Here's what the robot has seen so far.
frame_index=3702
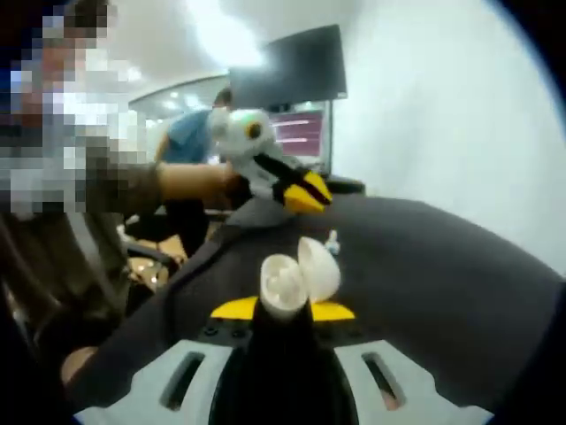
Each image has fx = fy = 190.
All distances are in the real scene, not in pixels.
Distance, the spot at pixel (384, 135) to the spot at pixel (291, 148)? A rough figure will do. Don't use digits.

sixty-four centimetres

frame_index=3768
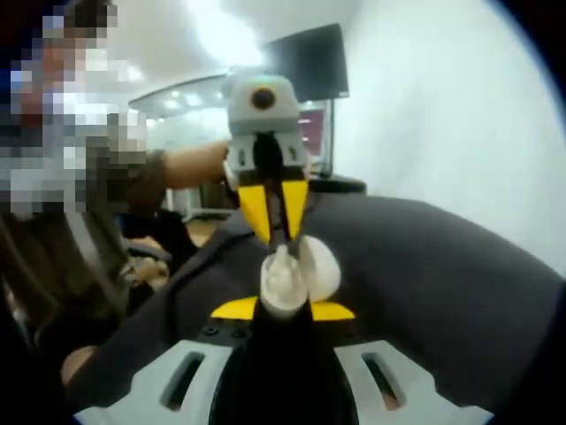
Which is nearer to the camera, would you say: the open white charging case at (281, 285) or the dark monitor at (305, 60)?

the open white charging case

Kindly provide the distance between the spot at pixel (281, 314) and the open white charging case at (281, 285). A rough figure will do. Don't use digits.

two centimetres

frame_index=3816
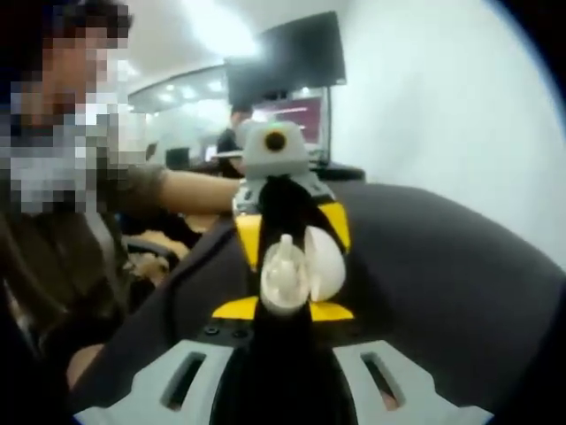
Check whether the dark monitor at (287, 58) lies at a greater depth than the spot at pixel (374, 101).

nope

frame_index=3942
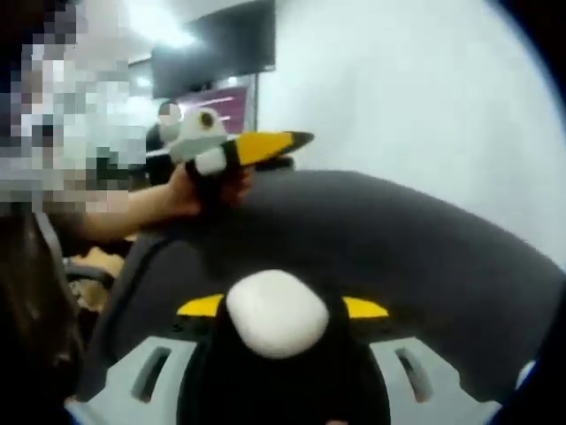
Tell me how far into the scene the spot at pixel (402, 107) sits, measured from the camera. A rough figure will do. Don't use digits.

forty-seven centimetres

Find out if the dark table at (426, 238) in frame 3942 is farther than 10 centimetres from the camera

yep

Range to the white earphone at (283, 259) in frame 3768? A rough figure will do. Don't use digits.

twelve centimetres

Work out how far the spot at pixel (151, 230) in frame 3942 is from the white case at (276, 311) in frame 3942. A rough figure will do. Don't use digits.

twenty-four centimetres

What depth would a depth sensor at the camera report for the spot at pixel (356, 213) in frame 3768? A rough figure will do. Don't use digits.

forty-two centimetres

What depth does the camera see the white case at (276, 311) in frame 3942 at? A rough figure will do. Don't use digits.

eight centimetres

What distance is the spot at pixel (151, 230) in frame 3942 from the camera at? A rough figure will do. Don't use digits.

twenty-two centimetres

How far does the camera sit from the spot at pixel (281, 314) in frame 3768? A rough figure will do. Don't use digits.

ten centimetres

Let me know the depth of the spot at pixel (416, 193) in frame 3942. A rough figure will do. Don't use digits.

forty-six centimetres

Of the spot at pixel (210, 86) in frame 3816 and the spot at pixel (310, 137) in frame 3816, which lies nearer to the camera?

the spot at pixel (310, 137) in frame 3816

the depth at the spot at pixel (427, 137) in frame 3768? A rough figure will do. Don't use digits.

fifty-nine centimetres

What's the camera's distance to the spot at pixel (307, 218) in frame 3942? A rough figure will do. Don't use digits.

twenty-seven centimetres

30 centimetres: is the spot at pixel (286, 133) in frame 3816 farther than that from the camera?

nope

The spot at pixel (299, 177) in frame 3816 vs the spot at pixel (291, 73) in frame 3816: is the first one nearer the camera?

yep

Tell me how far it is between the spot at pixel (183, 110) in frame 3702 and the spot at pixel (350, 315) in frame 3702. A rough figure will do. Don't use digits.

three hundred forty-seven centimetres

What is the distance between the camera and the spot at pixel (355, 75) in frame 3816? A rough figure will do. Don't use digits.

one hundred sixteen centimetres

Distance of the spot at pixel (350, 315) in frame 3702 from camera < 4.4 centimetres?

nope

